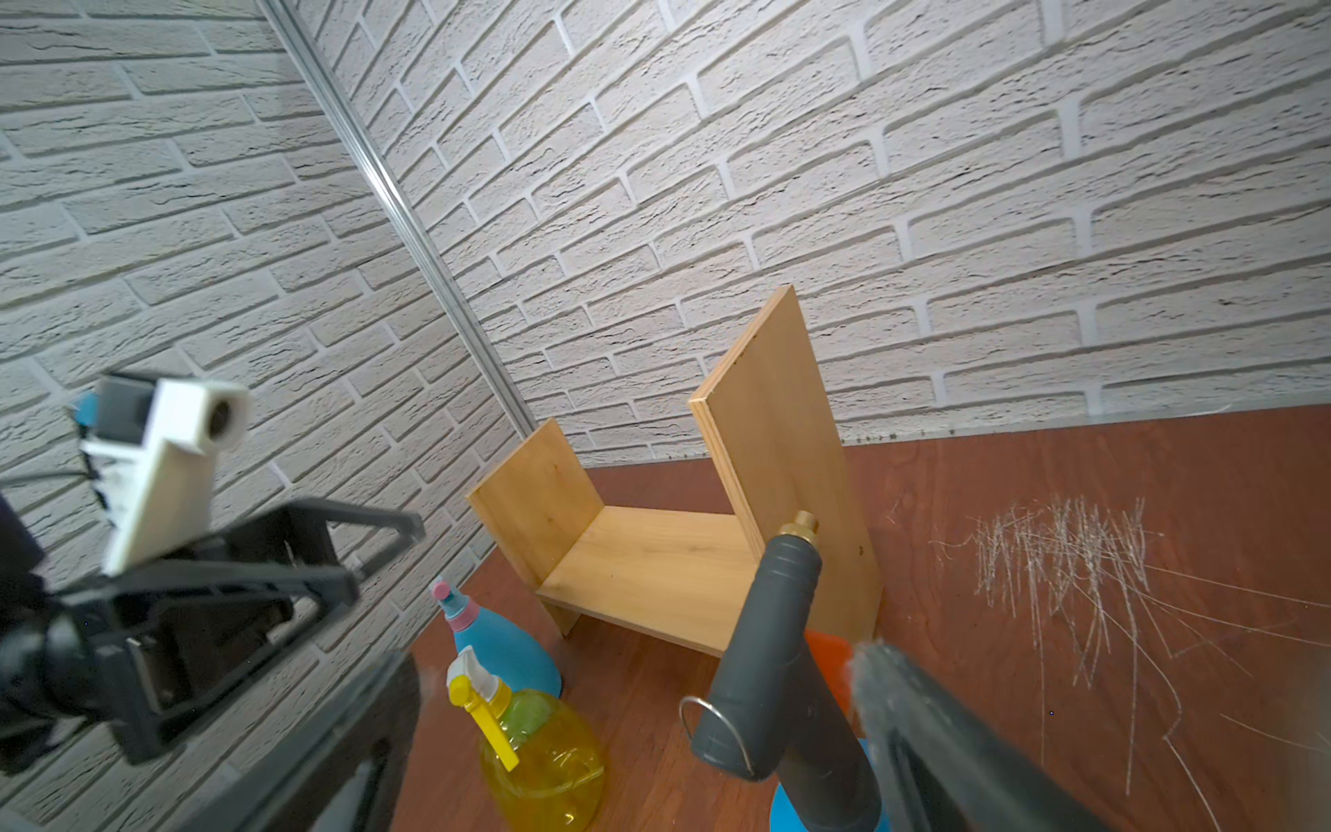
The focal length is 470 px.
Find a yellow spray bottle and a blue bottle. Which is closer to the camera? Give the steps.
Yellow spray bottle: pixel (543, 769), depth ≈ 38.8 cm
Blue bottle: pixel (510, 654), depth ≈ 49.3 cm
Depths: 38.8 < 49.3
Closer: yellow spray bottle
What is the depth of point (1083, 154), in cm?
43.4
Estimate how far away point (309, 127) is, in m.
0.839
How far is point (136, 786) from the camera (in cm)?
56.5
